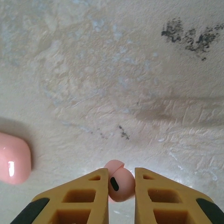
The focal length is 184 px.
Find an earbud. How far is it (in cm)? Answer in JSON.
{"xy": [123, 189], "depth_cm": 8.5}
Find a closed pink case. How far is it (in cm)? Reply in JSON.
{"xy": [1, 157], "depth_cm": 15.3}
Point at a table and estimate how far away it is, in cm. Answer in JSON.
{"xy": [169, 93], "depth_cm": 11.4}
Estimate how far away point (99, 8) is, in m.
0.115
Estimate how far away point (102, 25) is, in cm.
11.7
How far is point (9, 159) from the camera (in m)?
0.151
